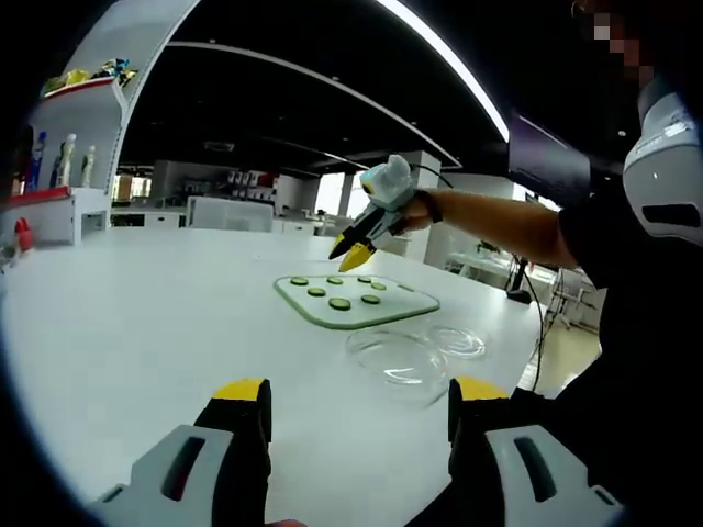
**Question:** Judge whether the white cutting board located at [385, 314] lies more than 0.8 m away from the camera. Reply YES or NO.
**Answer:** NO

**Question:** Judge whether point [495, 266] lies more than 4 m away from the camera. Reply YES or NO.
**Answer:** NO

**Question:** Judge whether point [348, 179] lies more than 3 m away from the camera. Reply YES or NO.
**Answer:** YES

**Question:** Judge whether point [238, 183] lies more than 8 m away from the camera. Reply YES or NO.
**Answer:** NO

**Question:** Judge whether point [413, 193] lies more than 0.6 m away from the camera. Reply YES or NO.
**Answer:** NO

**Question:** Judge whether point [386, 272] lies more than 1.6 m away from the camera. Reply YES or NO.
**Answer:** NO

**Question:** depth from camera for point [489, 313]
No need to be exact.
**Answer:** Roughly 0.5 m

